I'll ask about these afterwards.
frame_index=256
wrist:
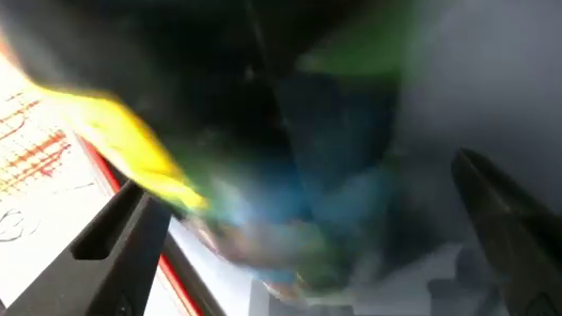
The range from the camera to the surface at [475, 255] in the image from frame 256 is 0.166 m.
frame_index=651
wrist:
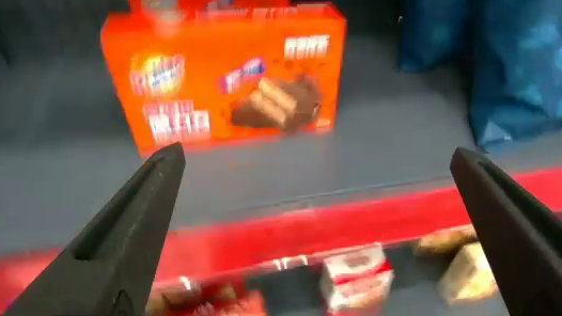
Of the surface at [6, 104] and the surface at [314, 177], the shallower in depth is the surface at [314, 177].
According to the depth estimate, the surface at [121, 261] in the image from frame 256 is 0.078 m from the camera.
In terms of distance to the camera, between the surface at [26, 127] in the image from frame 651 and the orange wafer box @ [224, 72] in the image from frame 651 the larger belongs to the surface at [26, 127] in the image from frame 651.
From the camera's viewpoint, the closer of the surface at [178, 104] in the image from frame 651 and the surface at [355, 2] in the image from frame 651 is the surface at [178, 104] in the image from frame 651.
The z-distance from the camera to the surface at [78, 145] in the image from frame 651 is 0.327 m.
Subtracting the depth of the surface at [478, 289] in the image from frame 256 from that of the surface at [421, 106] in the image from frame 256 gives 0.063 m.
